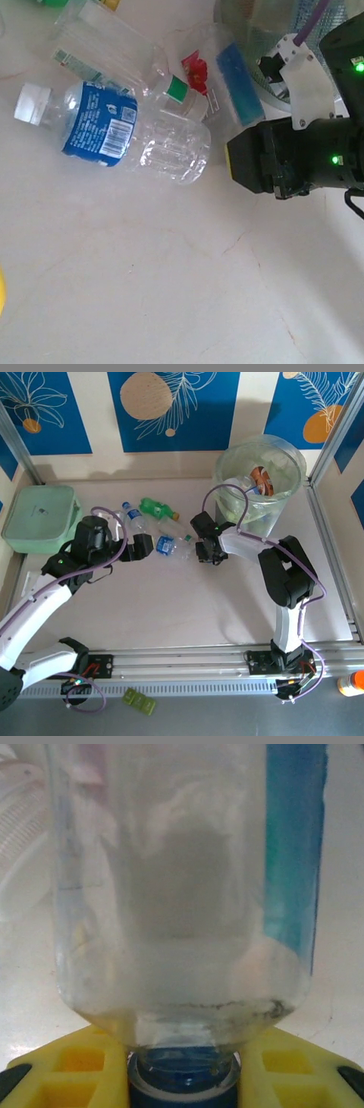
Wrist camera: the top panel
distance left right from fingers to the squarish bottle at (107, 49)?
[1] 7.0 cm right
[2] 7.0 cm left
[2]
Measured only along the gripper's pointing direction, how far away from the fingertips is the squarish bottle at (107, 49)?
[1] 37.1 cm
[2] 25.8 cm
[2]
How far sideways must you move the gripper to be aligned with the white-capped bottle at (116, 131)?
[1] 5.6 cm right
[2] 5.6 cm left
[2]
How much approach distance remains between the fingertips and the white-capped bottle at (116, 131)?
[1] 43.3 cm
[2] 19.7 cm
[2]
